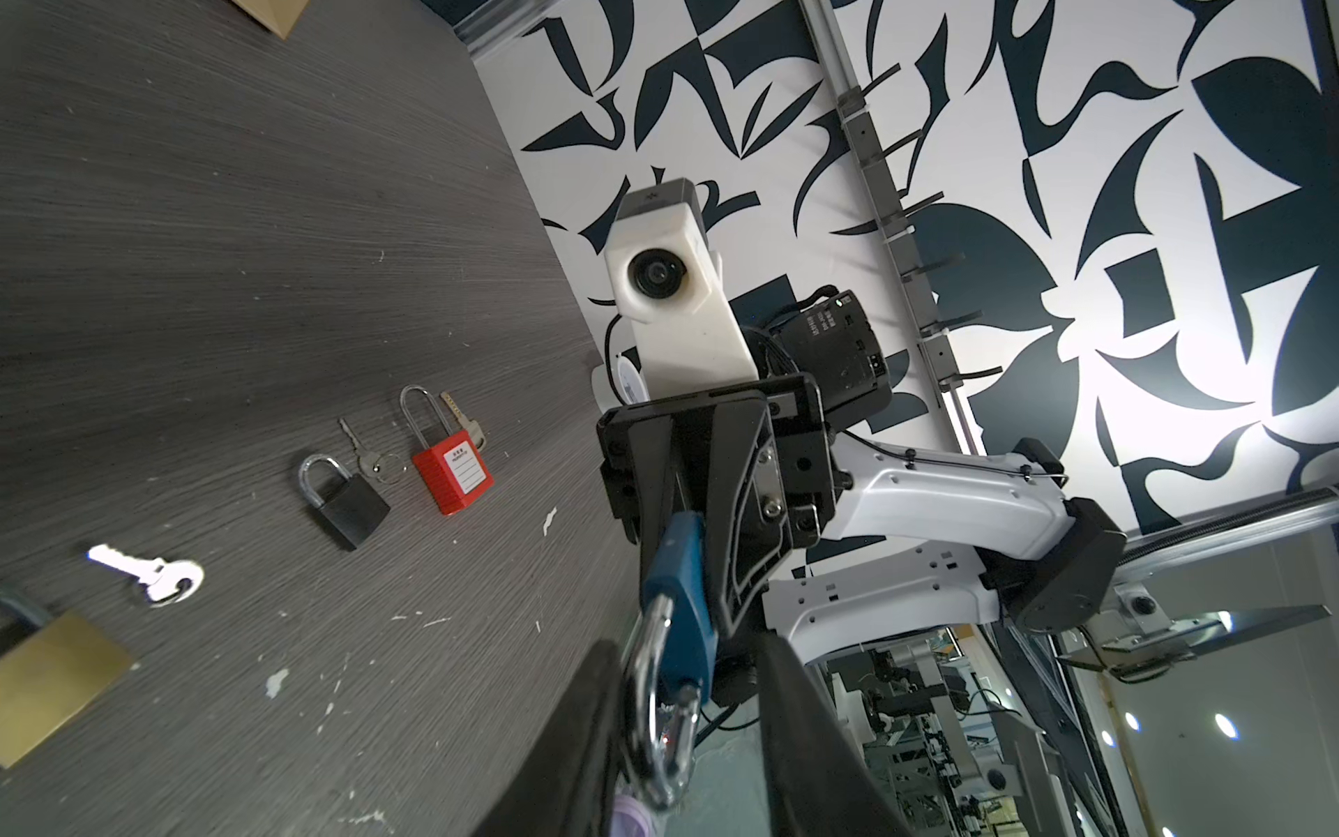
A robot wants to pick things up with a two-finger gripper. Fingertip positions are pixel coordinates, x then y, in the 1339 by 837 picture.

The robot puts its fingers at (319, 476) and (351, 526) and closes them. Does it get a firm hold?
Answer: No

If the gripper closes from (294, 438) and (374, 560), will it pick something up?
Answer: Yes

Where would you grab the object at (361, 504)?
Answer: [[298, 534], [363, 469]]

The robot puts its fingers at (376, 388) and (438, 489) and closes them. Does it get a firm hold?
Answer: No

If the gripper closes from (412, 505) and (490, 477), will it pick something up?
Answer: Yes

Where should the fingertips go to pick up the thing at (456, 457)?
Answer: [[425, 431], [471, 516]]

